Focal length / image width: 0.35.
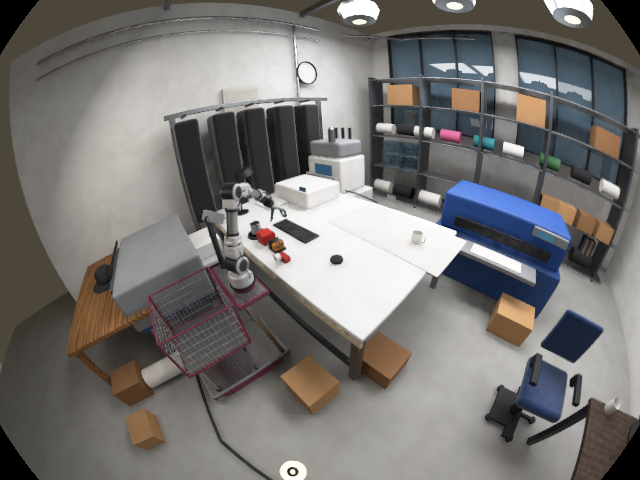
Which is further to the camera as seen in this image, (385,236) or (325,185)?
(325,185)

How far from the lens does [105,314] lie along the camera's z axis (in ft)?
4.010

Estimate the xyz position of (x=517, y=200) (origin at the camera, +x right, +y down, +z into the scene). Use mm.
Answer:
(2391, -478, 1918)

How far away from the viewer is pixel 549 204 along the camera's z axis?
2.150 meters

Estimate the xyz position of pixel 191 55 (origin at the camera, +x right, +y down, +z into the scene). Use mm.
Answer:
(-1779, -2555, 1957)

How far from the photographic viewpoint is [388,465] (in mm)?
892

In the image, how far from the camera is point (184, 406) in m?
1.266

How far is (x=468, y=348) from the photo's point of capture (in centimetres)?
159.6

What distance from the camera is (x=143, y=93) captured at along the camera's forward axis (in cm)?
178.3

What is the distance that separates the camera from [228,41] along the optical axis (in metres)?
2.177

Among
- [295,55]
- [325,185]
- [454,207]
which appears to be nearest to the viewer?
[454,207]

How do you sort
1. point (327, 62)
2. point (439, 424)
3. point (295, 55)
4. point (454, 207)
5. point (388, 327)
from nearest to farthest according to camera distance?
1. point (439, 424)
2. point (388, 327)
3. point (454, 207)
4. point (295, 55)
5. point (327, 62)

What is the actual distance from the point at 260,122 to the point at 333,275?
7.683ft

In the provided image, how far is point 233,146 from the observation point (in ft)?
8.410

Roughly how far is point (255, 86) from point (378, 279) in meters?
3.254

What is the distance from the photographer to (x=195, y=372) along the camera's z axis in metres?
1.123

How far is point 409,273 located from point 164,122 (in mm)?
3338

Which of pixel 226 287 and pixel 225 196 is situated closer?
pixel 225 196

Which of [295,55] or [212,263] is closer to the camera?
[212,263]

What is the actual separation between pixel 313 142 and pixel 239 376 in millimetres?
3081

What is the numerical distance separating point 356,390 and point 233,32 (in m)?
4.658

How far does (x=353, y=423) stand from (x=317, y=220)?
193.1 centimetres

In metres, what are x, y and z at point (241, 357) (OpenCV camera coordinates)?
(-0.661, 0.989, 1.616)
